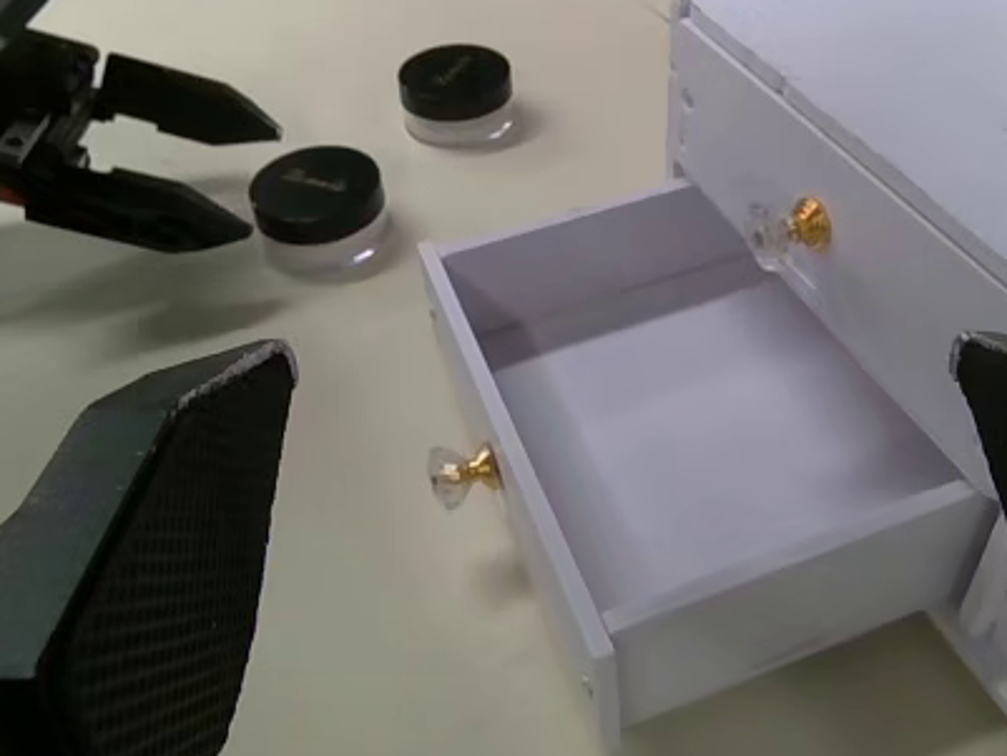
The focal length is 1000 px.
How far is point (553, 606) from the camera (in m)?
0.252
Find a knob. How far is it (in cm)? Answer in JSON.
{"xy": [453, 475], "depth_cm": 27.4}
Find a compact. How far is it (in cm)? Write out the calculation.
Pixel: (315, 199)
Endpoints: (254, 209), (385, 209)
Apparent size = 385 − 254 = 131 px
True size ≈ 5.0 cm
Depth = focal length × true size ÷ apparent size = 1000 × 5.0 ÷ 131 = 38.2 cm
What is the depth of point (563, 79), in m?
0.503
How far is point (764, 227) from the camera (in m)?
0.256
